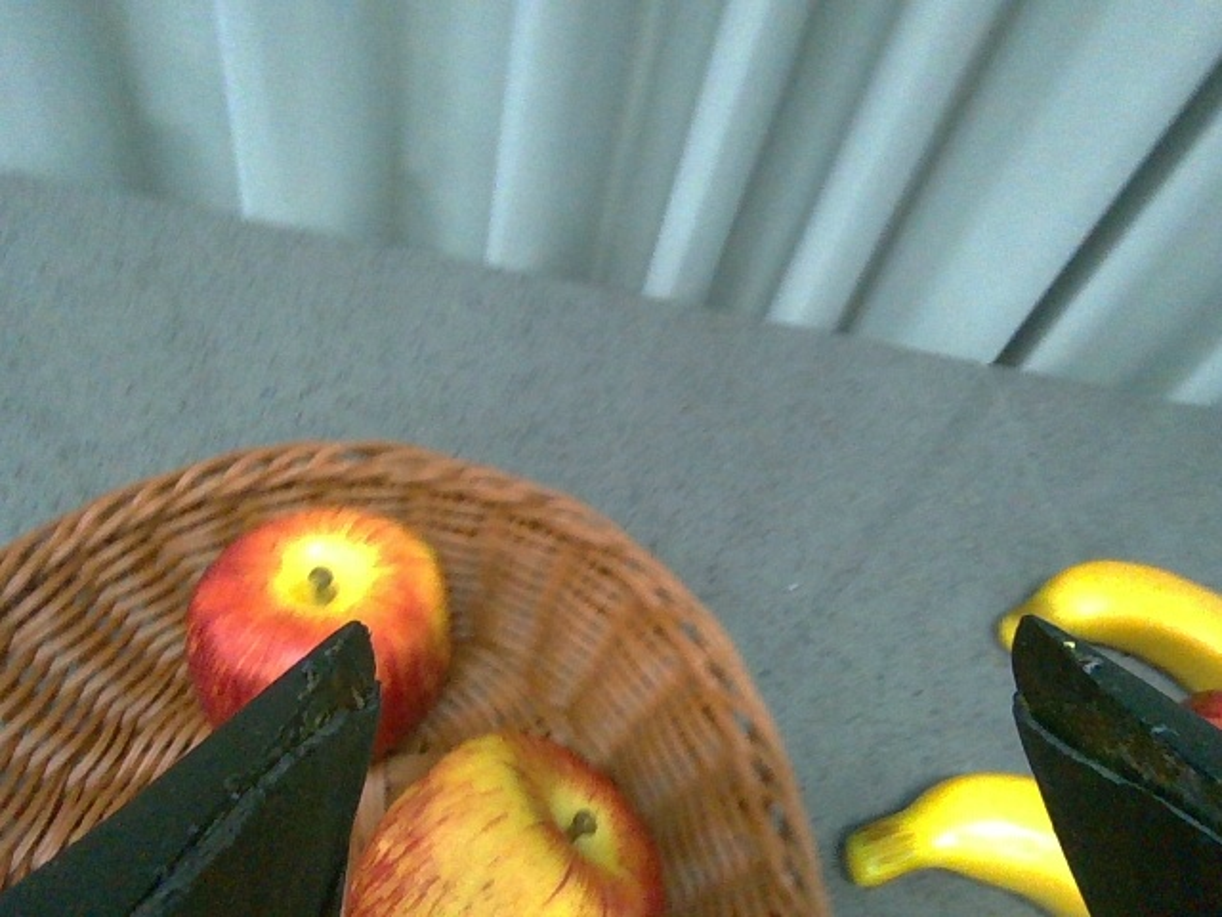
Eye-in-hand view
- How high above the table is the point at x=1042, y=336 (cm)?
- 1.5 cm
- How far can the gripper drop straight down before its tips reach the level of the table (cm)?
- 17.5 cm
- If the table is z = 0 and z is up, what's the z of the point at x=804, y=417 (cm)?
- 0.0 cm
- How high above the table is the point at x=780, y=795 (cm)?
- 6.7 cm
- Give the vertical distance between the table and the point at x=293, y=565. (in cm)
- 8.1 cm
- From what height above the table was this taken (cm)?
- 25.8 cm
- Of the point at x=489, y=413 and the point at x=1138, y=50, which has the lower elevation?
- The point at x=489, y=413
